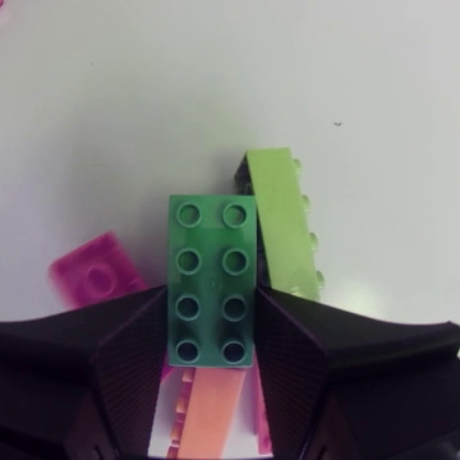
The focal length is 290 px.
Prompt: The dark green long brick at (214,277): how wide? A rough figure will do.
Response: 3 cm

Prompt: Which is farther from the spot the photo was taken from, the orange brick at (207,408) or the red brick at (99,271)?
A) the red brick
B) the orange brick
Response: A

